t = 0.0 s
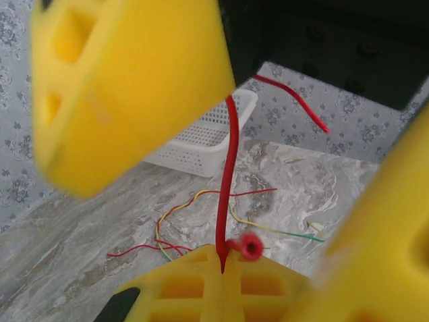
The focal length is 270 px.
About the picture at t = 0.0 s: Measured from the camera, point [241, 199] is five hundred six millimetres away.
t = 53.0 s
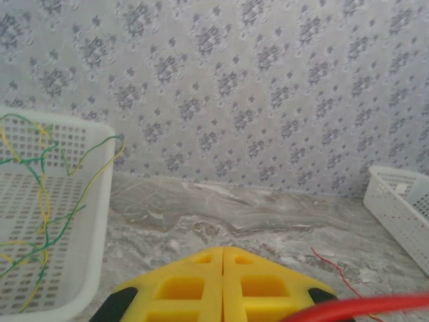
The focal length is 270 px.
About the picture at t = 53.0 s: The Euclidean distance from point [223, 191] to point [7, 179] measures four hundred two millimetres.
